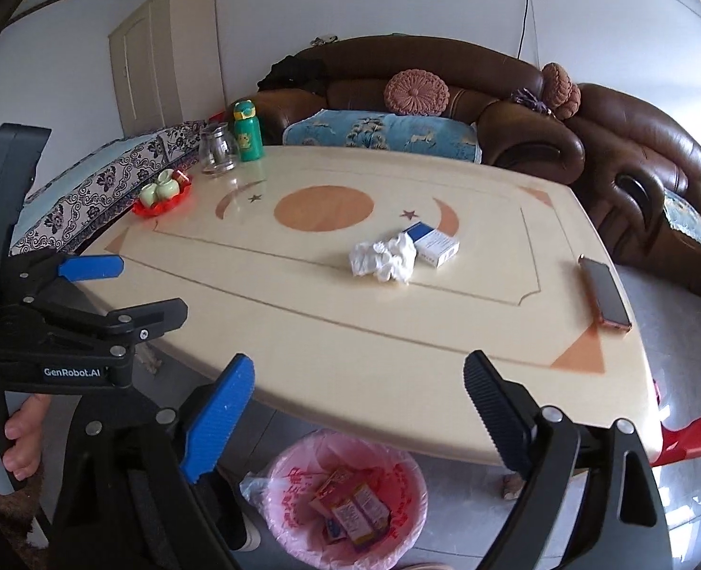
Let me know the depth of the surface at (482, 267). Answer in a sentence.
Along the camera's viewing axis, the surface at (482, 267) is 43.2 cm out.
Give the depth of the surface at (495, 158) relative to the camera. Answer in a sentence.
In camera coordinates, the surface at (495, 158) has a depth of 103.8 cm.
I'm checking: the surface at (122, 326) further than 20 cm from the camera?
no
Camera distance of the surface at (209, 99)? Answer in a sentence.
The surface at (209, 99) appears at a camera distance of 206.0 cm.
Work out how far the surface at (458, 453) is from the camera's viewpoint. Answer in a sentence.
The surface at (458, 453) sits 25.1 cm from the camera.
